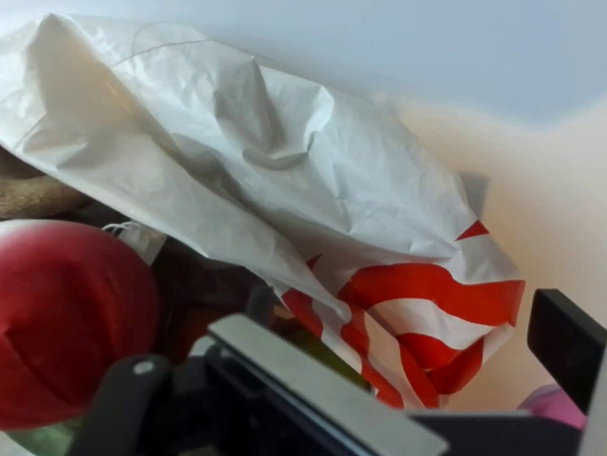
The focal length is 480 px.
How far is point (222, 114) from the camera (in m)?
0.200
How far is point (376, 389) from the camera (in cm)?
24.8
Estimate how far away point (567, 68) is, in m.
0.236
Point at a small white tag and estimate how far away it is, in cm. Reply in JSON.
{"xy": [141, 237], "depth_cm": 21.3}
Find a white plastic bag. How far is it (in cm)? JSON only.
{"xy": [246, 159], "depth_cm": 20.4}
